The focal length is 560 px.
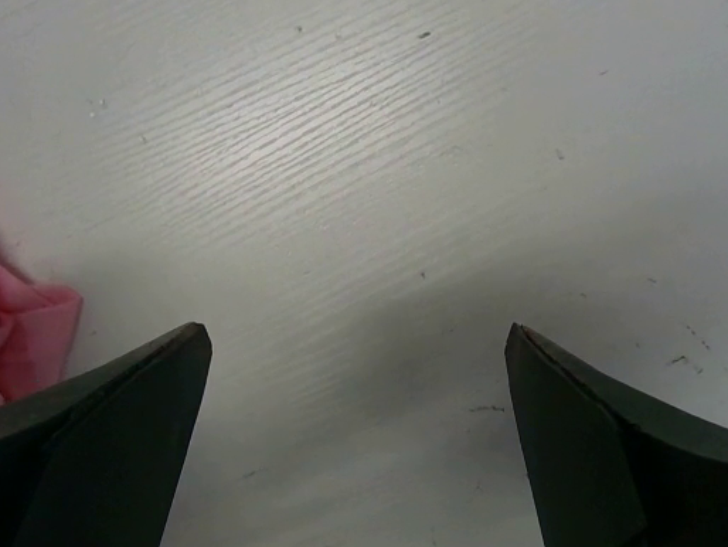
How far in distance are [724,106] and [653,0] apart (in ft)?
0.17

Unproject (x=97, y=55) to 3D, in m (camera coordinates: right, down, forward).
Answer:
(-0.113, -0.092, 0.237)

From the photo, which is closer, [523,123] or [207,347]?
[207,347]

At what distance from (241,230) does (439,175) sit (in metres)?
0.09

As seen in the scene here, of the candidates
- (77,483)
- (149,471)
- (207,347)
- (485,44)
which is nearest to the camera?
(77,483)

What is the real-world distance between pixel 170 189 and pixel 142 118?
3.2 centimetres

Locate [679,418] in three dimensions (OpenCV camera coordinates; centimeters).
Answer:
(5.0, 2.3, 8.5)

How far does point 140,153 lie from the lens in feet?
0.79

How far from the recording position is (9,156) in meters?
0.25

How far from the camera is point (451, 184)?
23.1 centimetres

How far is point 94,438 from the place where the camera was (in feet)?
0.30

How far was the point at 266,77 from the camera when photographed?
0.23m

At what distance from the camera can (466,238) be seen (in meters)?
0.23

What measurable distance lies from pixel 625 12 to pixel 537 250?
0.328 ft

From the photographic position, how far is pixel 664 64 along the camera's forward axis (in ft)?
0.71

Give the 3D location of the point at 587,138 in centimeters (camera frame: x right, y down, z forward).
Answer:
(9.1, -5.5, 22.4)

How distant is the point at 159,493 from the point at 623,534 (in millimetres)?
91

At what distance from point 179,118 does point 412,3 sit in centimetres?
10.8

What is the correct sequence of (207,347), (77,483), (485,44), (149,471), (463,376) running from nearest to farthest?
1. (77,483)
2. (149,471)
3. (207,347)
4. (485,44)
5. (463,376)

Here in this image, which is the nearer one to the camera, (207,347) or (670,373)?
(207,347)

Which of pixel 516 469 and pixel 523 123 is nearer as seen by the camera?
pixel 523 123

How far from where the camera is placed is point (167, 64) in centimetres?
23.5

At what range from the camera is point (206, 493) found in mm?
263
